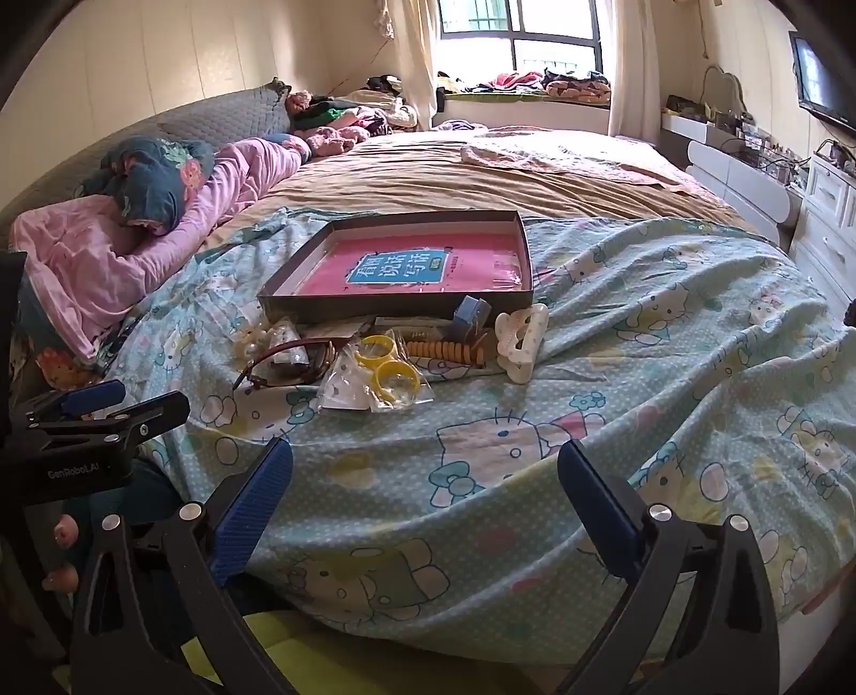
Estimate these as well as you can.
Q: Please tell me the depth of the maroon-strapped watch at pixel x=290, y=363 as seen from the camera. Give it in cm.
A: From where the picture was taken, the maroon-strapped watch at pixel x=290, y=363 is about 28 cm away.
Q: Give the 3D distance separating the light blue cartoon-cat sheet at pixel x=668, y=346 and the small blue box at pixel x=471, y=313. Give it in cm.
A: In the real scene, the light blue cartoon-cat sheet at pixel x=668, y=346 and the small blue box at pixel x=471, y=313 are separated by 20 cm, point to point.
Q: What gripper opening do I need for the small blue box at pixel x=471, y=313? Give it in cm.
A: The real width of the small blue box at pixel x=471, y=313 is roughly 3 cm.
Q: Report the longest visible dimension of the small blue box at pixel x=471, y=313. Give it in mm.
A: End to end, the small blue box at pixel x=471, y=313 spans about 41 mm.
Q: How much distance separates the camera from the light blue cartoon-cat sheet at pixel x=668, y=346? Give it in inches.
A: The light blue cartoon-cat sheet at pixel x=668, y=346 appears at a camera distance of 10 in.
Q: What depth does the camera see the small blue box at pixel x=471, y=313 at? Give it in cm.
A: Along the camera's viewing axis, the small blue box at pixel x=471, y=313 is 27 cm out.
